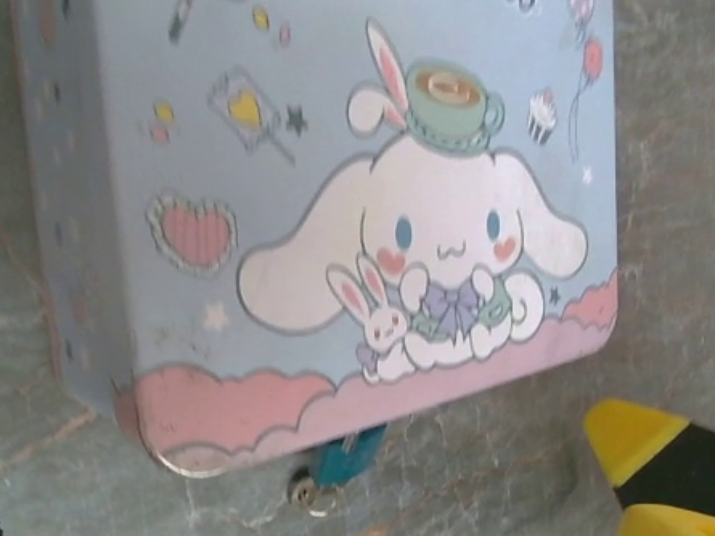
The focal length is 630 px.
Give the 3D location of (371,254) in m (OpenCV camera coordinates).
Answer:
(0.003, -0.003, 0.151)

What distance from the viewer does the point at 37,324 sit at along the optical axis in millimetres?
170

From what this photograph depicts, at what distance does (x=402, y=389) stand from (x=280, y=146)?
0.067 metres

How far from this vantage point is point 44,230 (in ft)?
0.534

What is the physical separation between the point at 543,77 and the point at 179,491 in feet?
0.563

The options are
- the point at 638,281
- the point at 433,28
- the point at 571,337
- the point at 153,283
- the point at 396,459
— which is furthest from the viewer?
the point at 638,281

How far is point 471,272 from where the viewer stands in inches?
6.87

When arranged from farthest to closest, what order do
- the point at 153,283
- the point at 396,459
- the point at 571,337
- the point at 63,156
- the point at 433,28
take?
1. the point at 396,459
2. the point at 571,337
3. the point at 433,28
4. the point at 63,156
5. the point at 153,283

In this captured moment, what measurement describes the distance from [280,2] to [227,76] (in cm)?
2.2

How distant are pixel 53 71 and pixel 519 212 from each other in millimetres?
129

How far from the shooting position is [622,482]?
22.8 centimetres

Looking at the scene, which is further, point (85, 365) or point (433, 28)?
point (433, 28)

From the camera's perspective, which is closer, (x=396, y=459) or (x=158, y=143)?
(x=158, y=143)

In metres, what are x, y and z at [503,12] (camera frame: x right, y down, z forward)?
(0.040, -0.071, 0.182)

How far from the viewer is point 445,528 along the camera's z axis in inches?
11.10

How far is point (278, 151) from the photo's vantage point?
0.135 m

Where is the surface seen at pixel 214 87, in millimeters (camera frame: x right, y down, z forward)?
(-28, -36, 125)

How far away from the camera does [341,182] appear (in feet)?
0.476

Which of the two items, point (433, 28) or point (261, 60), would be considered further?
point (433, 28)

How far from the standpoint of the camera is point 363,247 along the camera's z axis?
0.150 meters

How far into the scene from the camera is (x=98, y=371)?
134 mm

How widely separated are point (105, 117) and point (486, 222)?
4.14 inches

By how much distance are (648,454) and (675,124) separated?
10.43 inches
